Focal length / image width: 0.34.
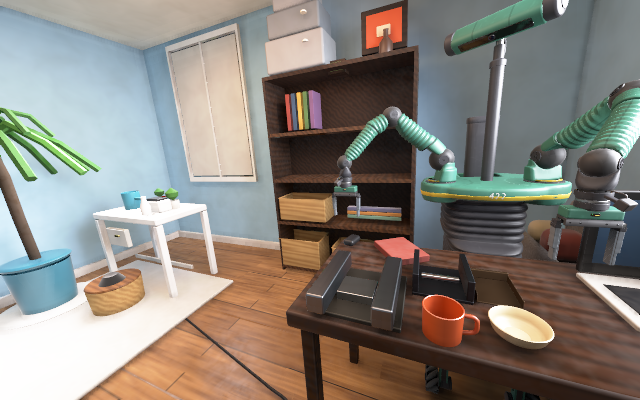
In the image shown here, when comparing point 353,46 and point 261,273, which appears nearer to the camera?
point 353,46

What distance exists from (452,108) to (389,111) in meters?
1.28

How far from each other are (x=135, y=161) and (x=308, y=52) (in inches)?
111.49

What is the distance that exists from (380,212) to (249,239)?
192.5 centimetres

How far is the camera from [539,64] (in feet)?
5.71

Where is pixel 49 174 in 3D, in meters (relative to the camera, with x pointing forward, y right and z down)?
(2.465, -2.830, -0.267)

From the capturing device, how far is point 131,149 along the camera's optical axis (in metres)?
3.15

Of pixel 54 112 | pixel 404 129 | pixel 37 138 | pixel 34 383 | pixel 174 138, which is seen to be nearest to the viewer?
pixel 404 129

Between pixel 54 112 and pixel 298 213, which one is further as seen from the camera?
pixel 54 112

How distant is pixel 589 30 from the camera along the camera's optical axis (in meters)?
1.61

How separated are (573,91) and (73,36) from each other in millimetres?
4751

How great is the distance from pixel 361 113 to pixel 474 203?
1409mm

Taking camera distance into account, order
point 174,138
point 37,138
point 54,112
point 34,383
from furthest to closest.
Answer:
point 174,138 → point 54,112 → point 37,138 → point 34,383

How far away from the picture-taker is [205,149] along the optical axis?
314.5 centimetres

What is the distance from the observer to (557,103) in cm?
175.2

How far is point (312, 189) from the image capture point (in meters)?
2.56

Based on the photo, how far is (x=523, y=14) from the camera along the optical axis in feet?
2.73

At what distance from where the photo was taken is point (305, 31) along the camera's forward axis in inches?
72.83

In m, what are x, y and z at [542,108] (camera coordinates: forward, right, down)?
(1.791, 1.691, -0.696)

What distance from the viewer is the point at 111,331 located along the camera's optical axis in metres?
1.75

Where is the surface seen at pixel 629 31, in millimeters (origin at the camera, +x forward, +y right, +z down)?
(1292, 1697, -924)

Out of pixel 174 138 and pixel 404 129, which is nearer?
pixel 404 129

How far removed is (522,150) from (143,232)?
174.86 inches
